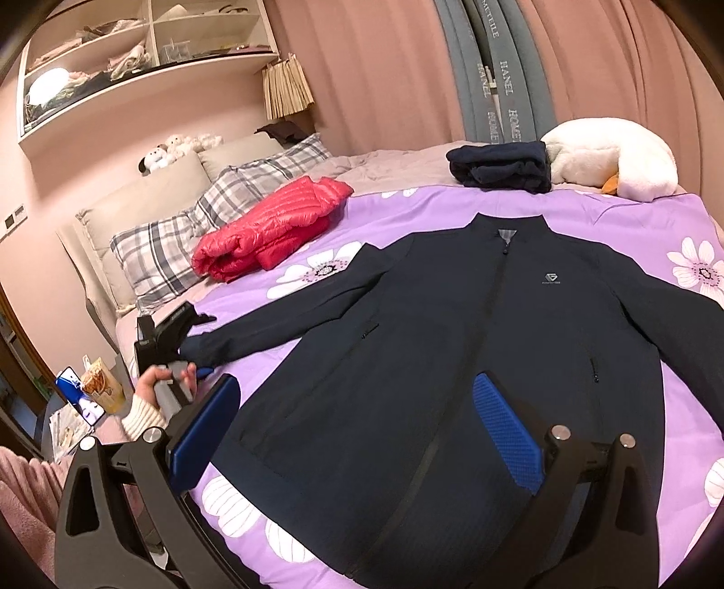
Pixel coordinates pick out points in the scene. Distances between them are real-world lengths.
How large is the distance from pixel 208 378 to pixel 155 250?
0.651 m

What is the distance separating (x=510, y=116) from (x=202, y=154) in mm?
1574

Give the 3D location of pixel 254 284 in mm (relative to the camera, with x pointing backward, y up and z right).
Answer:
(-700, 25, -273)

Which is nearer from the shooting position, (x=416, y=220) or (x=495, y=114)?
(x=416, y=220)

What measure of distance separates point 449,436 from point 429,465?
0.034m

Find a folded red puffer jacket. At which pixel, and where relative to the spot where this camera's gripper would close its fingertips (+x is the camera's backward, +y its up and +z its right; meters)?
[272, 231], offset (-0.622, 0.215, -0.245)

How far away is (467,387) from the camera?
10.82 inches

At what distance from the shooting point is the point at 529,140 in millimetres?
1012

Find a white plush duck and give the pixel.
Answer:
(611, 154)

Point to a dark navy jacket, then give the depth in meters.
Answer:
[474, 361], 0.304 meters

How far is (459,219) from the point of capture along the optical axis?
26.46 inches

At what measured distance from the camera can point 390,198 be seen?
2.660 ft

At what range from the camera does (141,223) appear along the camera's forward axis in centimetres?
88.2

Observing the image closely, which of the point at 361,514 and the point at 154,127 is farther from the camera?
the point at 154,127

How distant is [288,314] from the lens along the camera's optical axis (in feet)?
1.614

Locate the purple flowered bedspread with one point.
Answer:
(633,212)

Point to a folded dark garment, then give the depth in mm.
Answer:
(498,166), 603 mm

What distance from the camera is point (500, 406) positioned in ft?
0.276

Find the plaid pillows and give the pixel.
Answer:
(181,245)

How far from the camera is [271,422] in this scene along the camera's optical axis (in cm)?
30.6

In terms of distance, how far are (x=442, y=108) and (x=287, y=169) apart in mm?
839

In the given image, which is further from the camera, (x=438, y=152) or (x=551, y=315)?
(x=438, y=152)

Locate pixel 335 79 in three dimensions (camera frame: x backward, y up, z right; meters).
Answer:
(-1.305, 1.284, -0.141)
